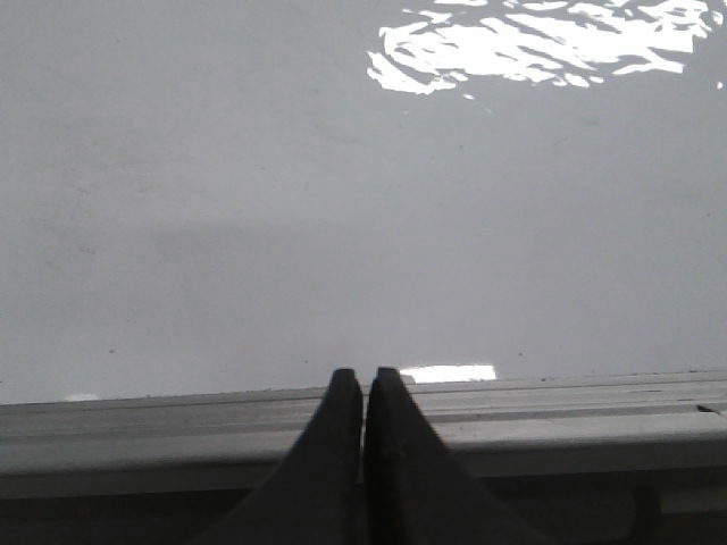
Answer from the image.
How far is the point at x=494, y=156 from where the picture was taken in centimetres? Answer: I'd estimate 18.0 cm.
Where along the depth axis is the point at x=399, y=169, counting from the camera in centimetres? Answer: It's about 18.0 cm away.
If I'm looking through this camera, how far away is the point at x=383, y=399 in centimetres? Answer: Close to 9.7 cm.
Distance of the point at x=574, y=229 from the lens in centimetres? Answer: It's 17.5 cm away.
